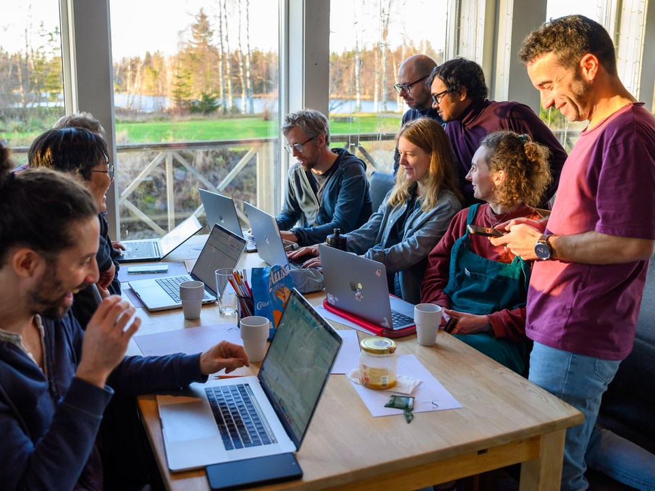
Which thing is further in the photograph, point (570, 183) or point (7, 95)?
point (7, 95)

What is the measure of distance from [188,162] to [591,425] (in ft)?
8.66

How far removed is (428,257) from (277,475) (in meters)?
1.39

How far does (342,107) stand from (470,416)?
9.15 ft

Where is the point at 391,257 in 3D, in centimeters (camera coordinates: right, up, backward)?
(24, -5, -244)

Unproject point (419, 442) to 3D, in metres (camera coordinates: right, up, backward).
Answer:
(0.18, -0.38, -1.23)

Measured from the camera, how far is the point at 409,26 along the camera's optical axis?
12.8 ft

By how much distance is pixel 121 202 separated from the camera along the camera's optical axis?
350cm

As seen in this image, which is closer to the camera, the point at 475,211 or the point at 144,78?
the point at 475,211

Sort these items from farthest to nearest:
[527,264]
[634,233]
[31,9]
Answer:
[31,9], [527,264], [634,233]

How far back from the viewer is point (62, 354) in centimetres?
129

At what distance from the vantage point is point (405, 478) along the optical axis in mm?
1209

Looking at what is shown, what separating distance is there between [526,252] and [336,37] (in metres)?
2.39

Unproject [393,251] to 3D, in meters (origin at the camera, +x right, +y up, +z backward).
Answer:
(0.25, -0.02, -2.44)

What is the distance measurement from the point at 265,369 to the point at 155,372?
0.81 feet

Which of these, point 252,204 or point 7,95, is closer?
point 7,95

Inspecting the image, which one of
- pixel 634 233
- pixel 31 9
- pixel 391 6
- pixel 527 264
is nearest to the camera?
pixel 634 233

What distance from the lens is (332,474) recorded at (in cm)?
111

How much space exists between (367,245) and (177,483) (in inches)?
75.7

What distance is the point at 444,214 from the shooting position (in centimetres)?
245

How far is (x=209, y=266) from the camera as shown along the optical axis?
7.52ft

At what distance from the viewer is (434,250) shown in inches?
91.7

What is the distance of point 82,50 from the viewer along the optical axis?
305 cm
